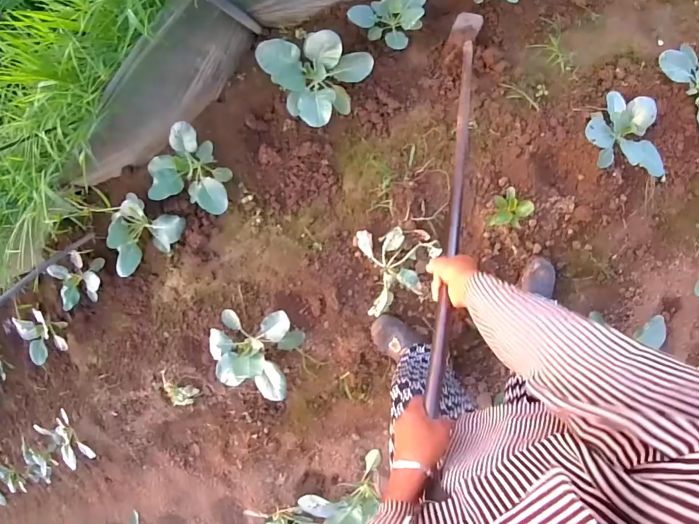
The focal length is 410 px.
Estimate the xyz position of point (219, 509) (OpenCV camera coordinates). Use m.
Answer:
(-0.551, 0.991, 1.364)

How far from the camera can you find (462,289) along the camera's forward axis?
574 mm

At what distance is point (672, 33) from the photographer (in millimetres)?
887

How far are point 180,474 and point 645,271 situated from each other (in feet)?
6.081

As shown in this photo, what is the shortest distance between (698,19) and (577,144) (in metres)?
0.737

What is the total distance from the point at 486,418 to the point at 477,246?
691mm

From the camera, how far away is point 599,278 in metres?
1.087

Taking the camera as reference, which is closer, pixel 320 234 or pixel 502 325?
pixel 502 325

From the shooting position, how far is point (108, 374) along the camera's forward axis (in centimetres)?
140.0

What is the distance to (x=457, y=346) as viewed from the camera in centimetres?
120.1

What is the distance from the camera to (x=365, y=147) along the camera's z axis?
1222 millimetres

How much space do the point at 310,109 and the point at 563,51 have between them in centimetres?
80.1

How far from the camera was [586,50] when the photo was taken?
3.301 feet

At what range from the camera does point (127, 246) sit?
121.2cm

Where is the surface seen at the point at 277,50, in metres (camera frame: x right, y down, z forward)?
(-0.211, -0.573, 0.996)

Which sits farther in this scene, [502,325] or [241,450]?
[241,450]

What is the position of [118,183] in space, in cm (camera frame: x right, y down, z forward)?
(-86.6, -28.3, 131.5)

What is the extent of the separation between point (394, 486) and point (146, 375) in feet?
4.138

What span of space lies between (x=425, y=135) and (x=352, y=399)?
0.864 metres

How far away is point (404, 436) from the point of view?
1.589ft

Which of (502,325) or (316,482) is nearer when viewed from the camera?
(502,325)
